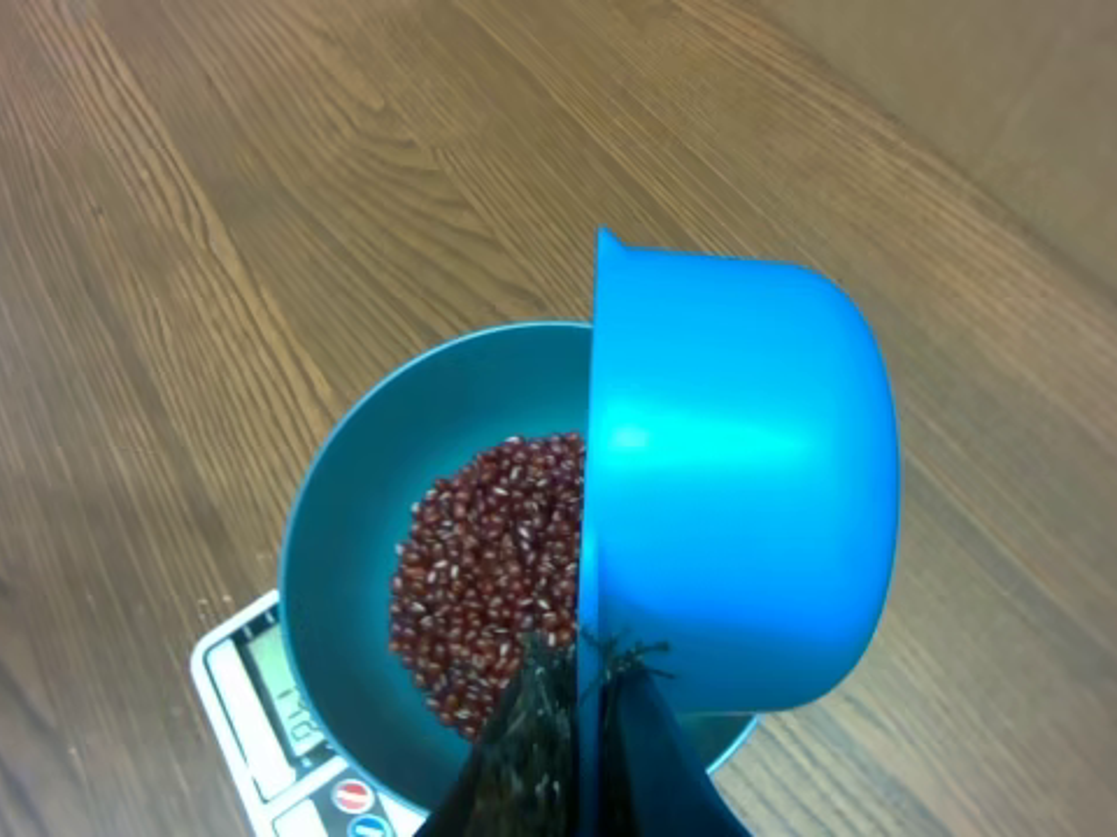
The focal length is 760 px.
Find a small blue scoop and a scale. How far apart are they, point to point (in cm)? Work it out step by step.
Small blue scoop: pixel (743, 468), depth ≈ 10.0 cm
Scale: pixel (306, 793), depth ≈ 28.8 cm
Offset in the image plane ≈ 19.2 cm
Depth offset = 28.8 − 10.0 = 18.8 cm
Straight-line distance = √(offset in the image plane² + depth offset²) = √(19.2² + 18.8²) = 26.9 cm
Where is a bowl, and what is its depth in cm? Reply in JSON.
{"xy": [492, 387], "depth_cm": 29.8}
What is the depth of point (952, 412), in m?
0.377
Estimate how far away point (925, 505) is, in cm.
35.6
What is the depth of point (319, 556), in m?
0.260
